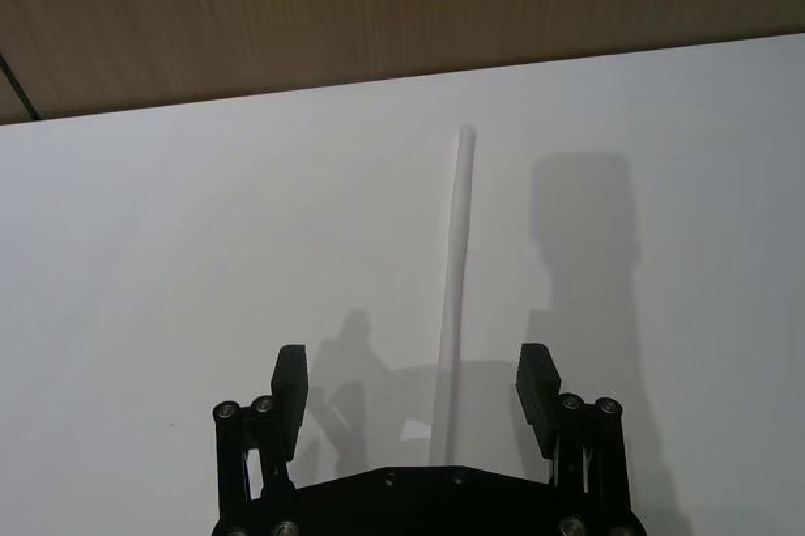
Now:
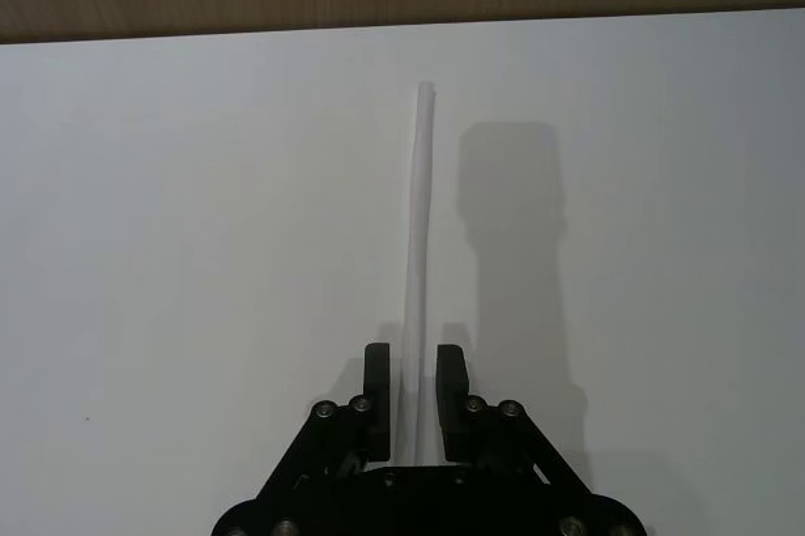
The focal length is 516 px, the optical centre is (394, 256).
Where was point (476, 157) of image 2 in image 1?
[513, 194]
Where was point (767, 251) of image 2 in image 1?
out of view
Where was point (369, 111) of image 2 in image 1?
[414, 155]
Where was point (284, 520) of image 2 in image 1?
on the gripper
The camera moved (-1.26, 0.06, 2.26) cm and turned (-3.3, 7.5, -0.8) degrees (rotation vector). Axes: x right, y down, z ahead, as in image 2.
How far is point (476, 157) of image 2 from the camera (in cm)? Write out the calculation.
In image 1: (513, 194)
Lens distortion: small
Without the rotation = (513, 194) rotated by (3.3, -7.5, 0.8) degrees = (445, 166)
Disparity in x = 445 - 476 = -31 px
Pixels from centre = 445 - 394 = 51 px
Depth = (focal length * move right - pixels from centre * move ahead) / disparity = (516 * (-1.26) - 51 * 2.26) / (-31) = (-650.16 - 115.26) / (-31) = -765.42 / (-31) = 24.7 cm
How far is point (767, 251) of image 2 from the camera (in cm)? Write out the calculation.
In image 1: out of view, so can't triangulate
Depth by eye: about 22.6 cm
